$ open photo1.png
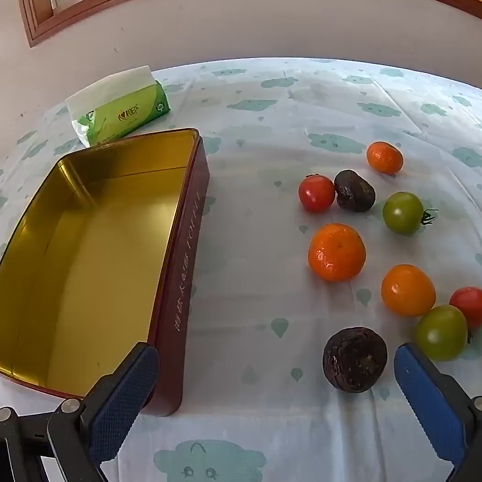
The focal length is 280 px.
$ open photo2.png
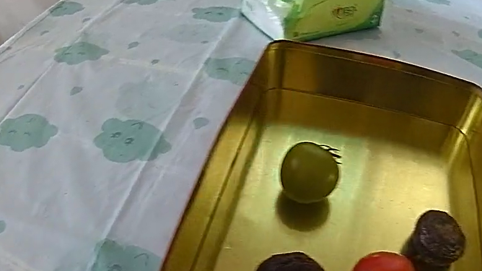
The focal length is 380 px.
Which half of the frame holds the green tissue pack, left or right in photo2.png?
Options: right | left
right
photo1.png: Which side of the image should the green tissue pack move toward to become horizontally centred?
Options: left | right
right
